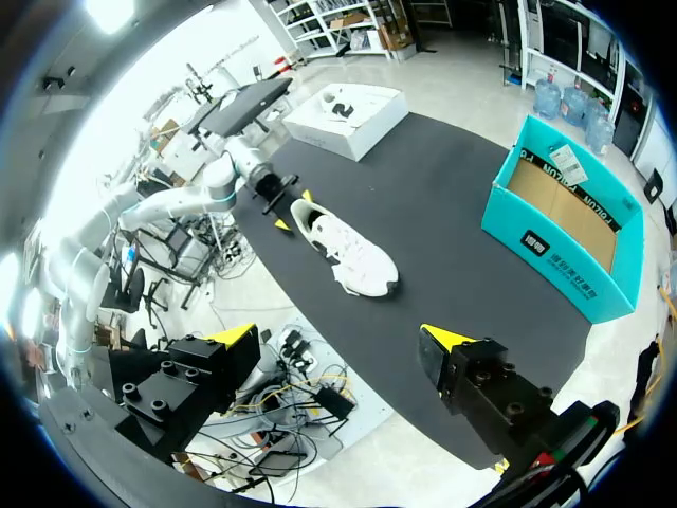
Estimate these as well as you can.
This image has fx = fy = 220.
Distance, the point at (495, 270) to the sneaker at (345, 246)? Answer in a sentence.
The real-world distance between the point at (495, 270) and the sneaker at (345, 246) is approximately 12.8 in.

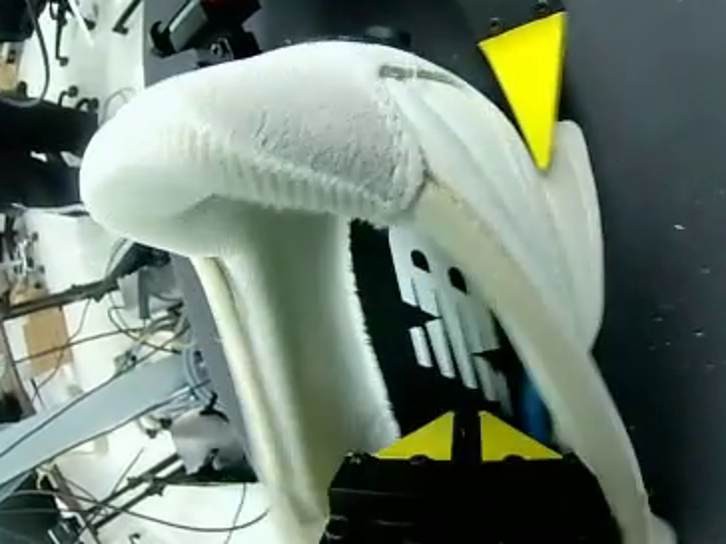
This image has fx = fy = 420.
Distance, the point at (637, 8) to the point at (697, 389)? Answer in a sentence.
The real-world distance between the point at (637, 8) and the point at (697, 389) is approximately 5.3 in.

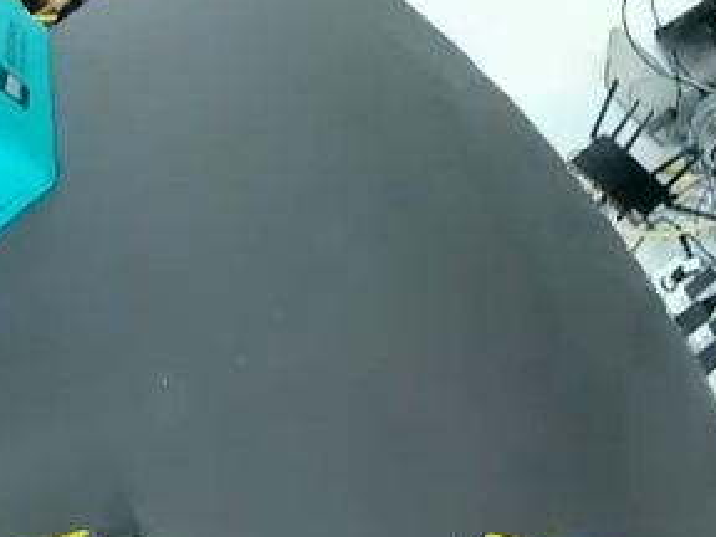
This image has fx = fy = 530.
Distance, the point at (543, 471) to the point at (103, 386)? Answer in a sentence.
The real-world distance between the point at (543, 471) and the point at (103, 386) is approximately 13.6 in.

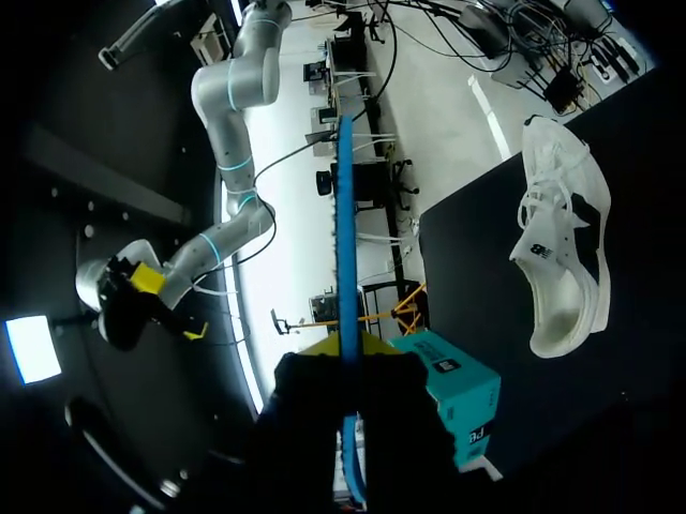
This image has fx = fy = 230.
Distance, the point at (426, 218) to the point at (197, 230)? Answer in a sentence.
The real-world distance between the point at (426, 218) and the point at (197, 230) is approximately 133.1 in.

